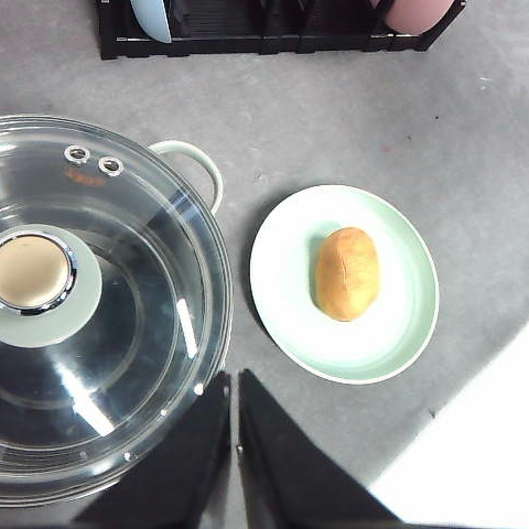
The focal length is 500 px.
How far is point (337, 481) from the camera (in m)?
0.078
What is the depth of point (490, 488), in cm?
49.8
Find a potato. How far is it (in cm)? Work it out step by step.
Pixel: (348, 261)
Opposite edges: (347, 228), (347, 321)
Size in pixels = 321 - 228 = 93 px
Physical size: about 9.0 cm
Depth = focal length * physical size / size in pixels = 500 * 9.0 / 93 = 48.4 cm
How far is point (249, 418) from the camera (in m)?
0.099
